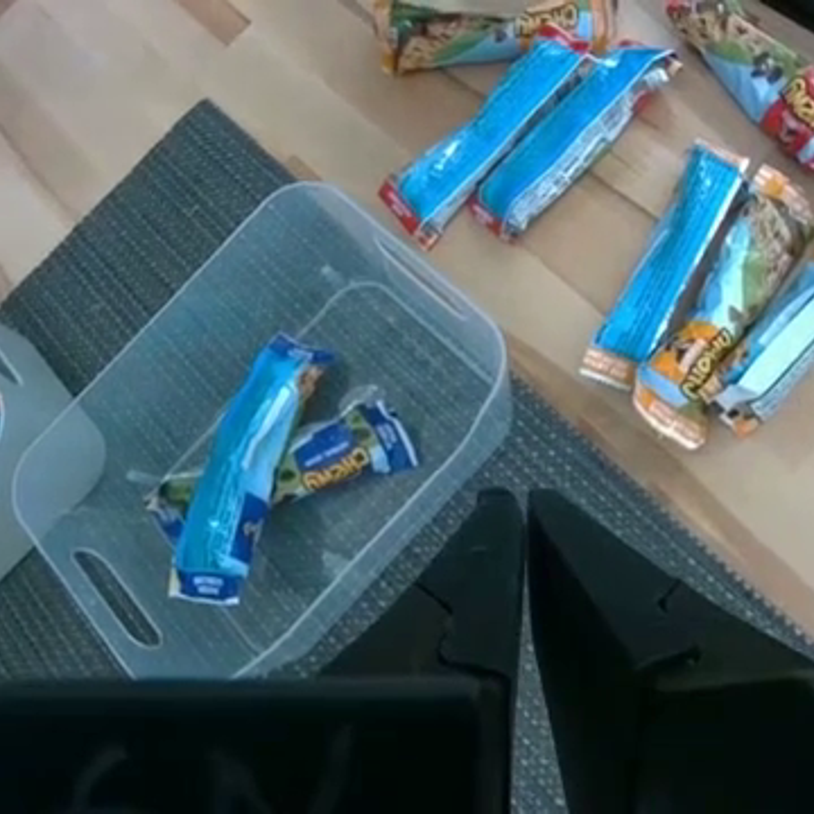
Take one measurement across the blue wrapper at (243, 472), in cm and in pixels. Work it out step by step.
Actual size ≈ 13.0 cm
Endpoints: (195, 599), (294, 342)
Size in pixels = √((294 − 195)² + (599 − 342)²) = 275 px
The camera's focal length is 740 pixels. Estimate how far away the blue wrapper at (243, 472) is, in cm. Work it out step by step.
Depth = focal length × actual size / size in pixels = 740 × 13.0 / 275 = 35.0 cm
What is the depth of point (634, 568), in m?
0.08
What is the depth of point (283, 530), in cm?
36.7
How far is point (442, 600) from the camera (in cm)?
7.1
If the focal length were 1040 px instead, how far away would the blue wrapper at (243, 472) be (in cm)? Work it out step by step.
Depth = focal length × actual size / size in pixels = 1040 × 13.0 / 275 = 49.2 cm
